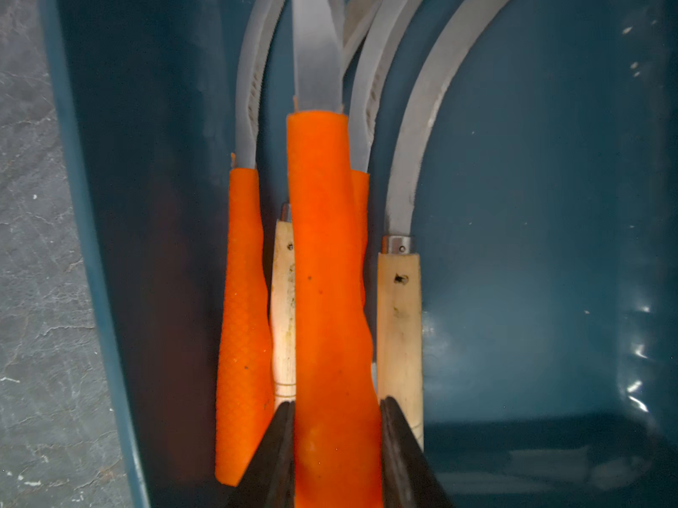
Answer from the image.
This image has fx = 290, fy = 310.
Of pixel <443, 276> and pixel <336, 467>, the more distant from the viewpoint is pixel <443, 276>.
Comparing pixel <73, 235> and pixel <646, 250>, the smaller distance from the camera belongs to pixel <646, 250>.
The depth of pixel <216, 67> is 14.5 centimetres.
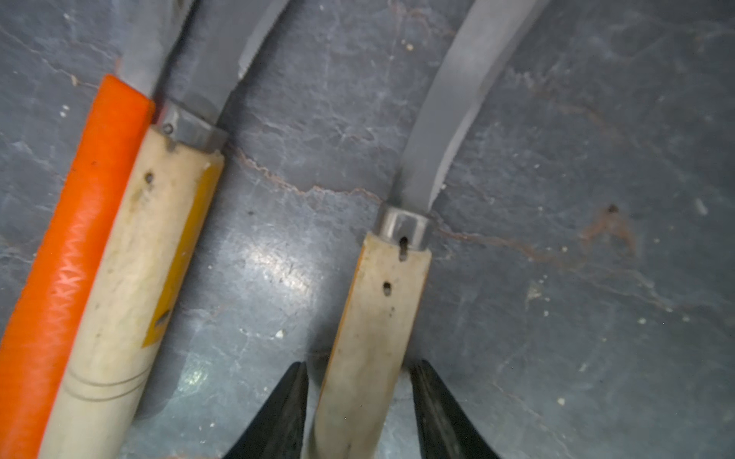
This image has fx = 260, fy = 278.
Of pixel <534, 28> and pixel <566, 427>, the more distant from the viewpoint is pixel <566, 427>.
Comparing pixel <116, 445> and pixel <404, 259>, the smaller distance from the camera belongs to pixel <404, 259>.
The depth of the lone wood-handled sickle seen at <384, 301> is 7.2 centimetres.
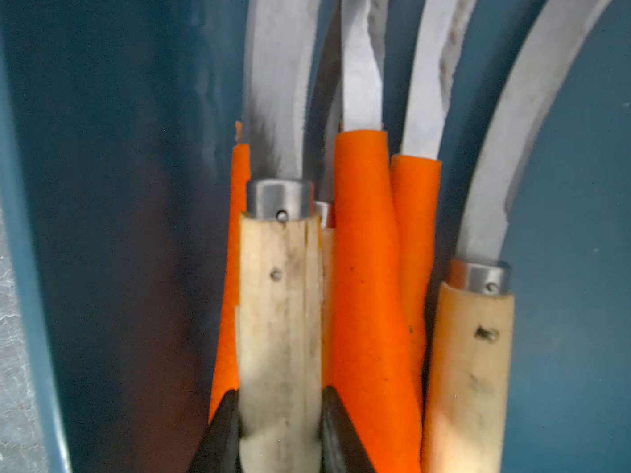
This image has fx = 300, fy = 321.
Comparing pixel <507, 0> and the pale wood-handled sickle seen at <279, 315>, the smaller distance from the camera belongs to the pale wood-handled sickle seen at <279, 315>.
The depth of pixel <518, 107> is 9.6 centimetres.
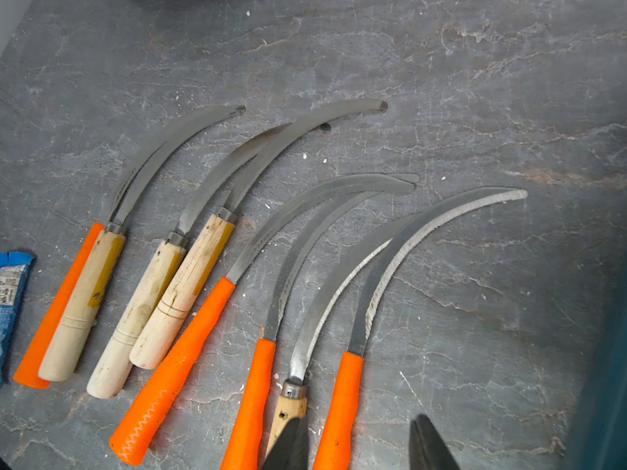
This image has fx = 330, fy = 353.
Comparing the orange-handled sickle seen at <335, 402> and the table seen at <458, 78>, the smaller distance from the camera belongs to the orange-handled sickle.
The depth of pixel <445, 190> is 24.2 centimetres.
